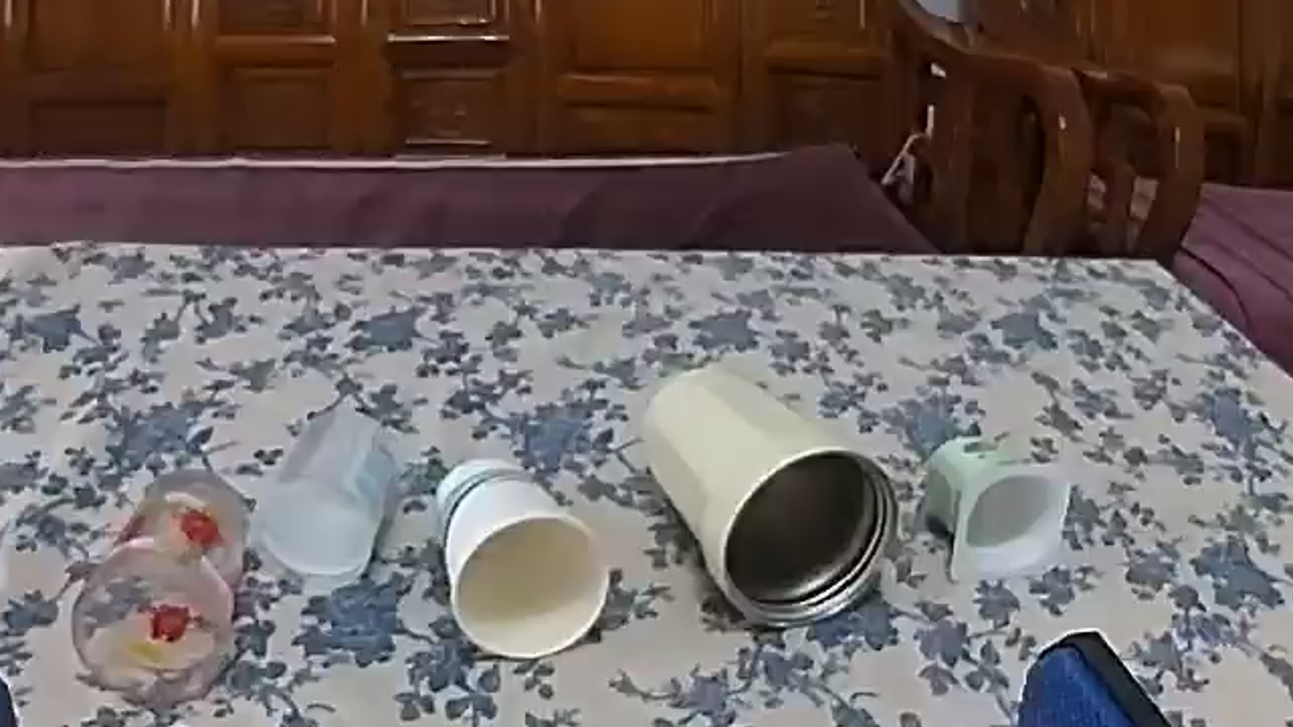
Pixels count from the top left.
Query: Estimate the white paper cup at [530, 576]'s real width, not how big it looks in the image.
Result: About 2.6 inches, judging by the image.
